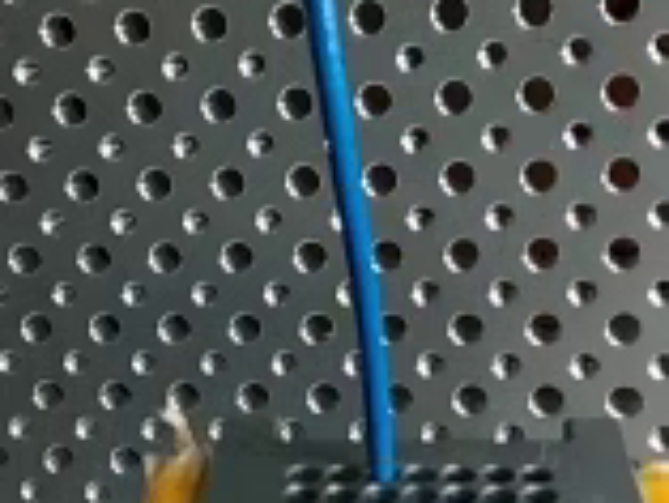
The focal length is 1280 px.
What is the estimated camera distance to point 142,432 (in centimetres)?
36.2

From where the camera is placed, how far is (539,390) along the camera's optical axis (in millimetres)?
333

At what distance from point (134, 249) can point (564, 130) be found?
0.388 ft

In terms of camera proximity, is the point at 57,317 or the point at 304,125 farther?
the point at 57,317

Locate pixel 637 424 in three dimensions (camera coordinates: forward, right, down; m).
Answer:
(0.327, 0.078, 0.045)

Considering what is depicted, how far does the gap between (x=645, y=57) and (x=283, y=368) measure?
0.412 feet

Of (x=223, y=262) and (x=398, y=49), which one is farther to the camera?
(x=223, y=262)

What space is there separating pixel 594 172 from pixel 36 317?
0.16 metres

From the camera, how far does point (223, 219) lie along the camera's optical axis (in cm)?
33.7

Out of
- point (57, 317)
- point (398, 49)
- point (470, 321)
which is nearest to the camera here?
point (398, 49)

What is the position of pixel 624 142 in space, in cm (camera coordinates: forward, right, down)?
(30.7, 7.0, -2.6)

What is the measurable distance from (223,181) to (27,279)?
0.06 metres

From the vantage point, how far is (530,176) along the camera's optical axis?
1.047 feet

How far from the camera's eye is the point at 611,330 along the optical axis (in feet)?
1.07

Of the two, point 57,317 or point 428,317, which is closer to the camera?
point 428,317

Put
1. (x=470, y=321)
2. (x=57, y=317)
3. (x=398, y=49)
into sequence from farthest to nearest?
(x=57, y=317) → (x=470, y=321) → (x=398, y=49)

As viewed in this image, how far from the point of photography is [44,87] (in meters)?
0.34

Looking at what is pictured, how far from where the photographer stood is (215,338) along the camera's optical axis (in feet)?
1.14

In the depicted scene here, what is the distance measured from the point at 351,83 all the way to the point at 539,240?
61 mm

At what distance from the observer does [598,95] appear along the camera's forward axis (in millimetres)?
306

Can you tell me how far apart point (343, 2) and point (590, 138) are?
6.8 centimetres

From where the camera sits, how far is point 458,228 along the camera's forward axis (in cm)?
32.3

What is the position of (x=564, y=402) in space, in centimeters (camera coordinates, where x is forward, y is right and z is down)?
(33.1, 6.0, 4.0)
